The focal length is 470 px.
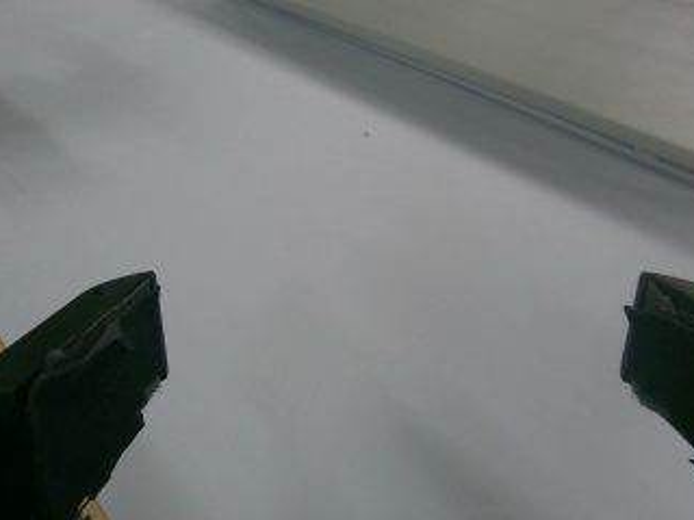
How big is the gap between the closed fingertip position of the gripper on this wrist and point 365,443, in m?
0.07

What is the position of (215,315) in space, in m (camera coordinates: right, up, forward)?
(-0.055, -0.023, 0.198)

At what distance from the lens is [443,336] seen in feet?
0.59

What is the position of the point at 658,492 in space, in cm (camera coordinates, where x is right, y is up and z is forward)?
(9.5, -7.1, 14.2)

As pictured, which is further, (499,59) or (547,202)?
(499,59)

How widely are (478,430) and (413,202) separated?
0.11 metres

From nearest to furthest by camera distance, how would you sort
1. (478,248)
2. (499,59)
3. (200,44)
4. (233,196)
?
(478,248) < (233,196) < (499,59) < (200,44)

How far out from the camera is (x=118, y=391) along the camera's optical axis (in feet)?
0.23

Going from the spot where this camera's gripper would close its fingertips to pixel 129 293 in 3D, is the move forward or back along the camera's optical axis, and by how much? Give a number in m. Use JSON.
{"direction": "back", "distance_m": 0.034}

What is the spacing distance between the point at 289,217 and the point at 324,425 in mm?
102

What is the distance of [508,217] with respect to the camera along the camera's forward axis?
8.41 inches

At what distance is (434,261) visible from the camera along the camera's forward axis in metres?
0.20

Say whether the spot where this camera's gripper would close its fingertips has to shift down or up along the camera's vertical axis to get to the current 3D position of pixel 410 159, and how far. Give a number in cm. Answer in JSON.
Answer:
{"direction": "up", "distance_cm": 5.8}

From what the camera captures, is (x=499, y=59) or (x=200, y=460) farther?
(x=499, y=59)

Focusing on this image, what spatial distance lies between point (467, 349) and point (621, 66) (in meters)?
0.18

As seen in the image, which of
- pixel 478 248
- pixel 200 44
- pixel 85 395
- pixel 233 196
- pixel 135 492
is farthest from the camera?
pixel 200 44

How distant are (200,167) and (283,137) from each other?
4.8 centimetres

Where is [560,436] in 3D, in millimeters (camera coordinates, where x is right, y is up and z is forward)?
(71, -59, 155)

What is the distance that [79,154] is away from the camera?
0.897 feet

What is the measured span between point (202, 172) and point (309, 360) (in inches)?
5.06

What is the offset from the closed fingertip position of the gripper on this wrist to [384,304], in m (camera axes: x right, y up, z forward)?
(0.006, -0.012, 0.080)

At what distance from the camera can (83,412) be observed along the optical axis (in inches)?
2.51

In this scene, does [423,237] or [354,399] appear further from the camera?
[423,237]

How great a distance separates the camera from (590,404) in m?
0.16

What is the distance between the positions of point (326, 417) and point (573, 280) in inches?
4.42

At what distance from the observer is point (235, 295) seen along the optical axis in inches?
7.98

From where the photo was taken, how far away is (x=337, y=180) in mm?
239
